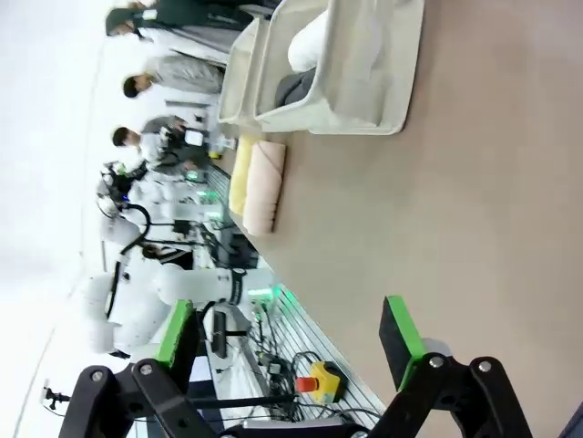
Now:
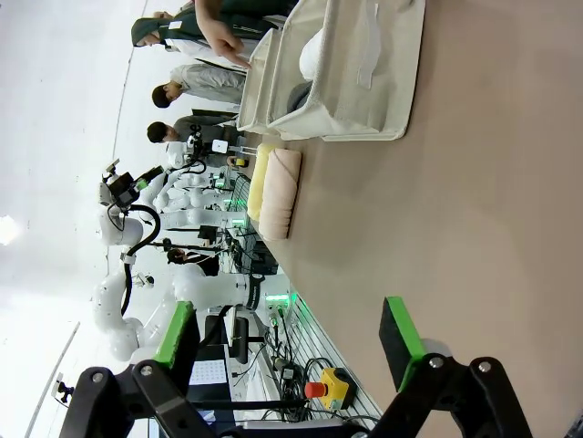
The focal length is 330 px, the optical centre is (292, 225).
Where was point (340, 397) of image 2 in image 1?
[331, 391]
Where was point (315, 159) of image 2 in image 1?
[301, 152]
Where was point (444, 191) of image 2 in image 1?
[447, 187]
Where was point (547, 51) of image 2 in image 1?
[553, 55]
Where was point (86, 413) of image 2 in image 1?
on the gripper
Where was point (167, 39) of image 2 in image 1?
[140, 29]
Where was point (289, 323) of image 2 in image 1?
[273, 317]
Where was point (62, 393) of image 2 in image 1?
[50, 400]
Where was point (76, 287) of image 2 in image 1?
[51, 286]
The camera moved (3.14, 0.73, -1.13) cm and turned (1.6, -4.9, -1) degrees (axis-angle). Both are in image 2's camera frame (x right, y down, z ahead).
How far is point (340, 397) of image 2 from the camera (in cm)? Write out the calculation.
In image 1: (331, 391)
Lens distortion: too large to triangulate
Estimated depth ≈ 67.3 cm
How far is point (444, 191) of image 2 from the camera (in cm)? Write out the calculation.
In image 1: (447, 187)
Lens distortion: too large to triangulate
Estimated depth ≈ 31.1 cm
